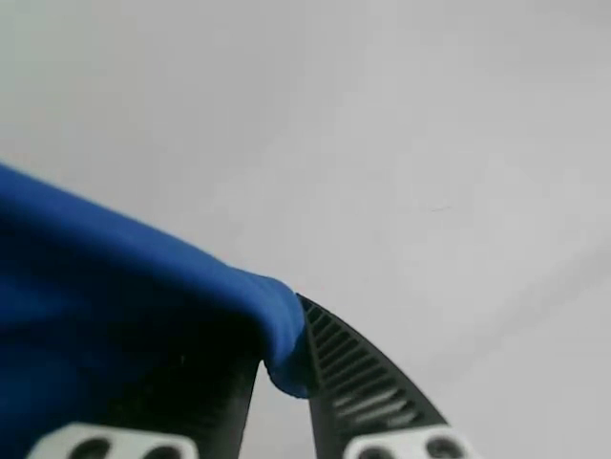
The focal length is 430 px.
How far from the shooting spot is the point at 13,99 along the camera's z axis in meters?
0.378

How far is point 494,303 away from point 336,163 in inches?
8.05

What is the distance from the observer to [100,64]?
387mm

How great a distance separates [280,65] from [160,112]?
0.387ft

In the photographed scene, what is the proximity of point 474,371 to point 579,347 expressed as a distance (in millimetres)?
107

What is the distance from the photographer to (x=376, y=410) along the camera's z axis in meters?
0.086

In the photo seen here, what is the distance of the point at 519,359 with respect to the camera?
16.45 inches

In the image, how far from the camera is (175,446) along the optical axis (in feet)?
0.232

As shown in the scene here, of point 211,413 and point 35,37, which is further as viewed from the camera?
point 35,37

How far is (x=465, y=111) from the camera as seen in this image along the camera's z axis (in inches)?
16.68

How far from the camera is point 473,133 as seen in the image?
424 millimetres

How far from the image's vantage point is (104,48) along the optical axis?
38.6 centimetres

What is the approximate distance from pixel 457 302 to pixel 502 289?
1.82 inches

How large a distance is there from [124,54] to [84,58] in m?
0.035

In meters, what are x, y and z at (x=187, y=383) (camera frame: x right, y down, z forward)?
(-0.027, 0.033, 0.092)

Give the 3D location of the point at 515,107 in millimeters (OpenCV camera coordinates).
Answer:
(198, -121, 426)

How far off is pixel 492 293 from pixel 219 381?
1.243 ft

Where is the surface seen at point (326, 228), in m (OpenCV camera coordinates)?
(0.011, -0.002, 0.408)

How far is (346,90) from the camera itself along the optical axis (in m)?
0.415

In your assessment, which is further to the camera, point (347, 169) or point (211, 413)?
point (347, 169)
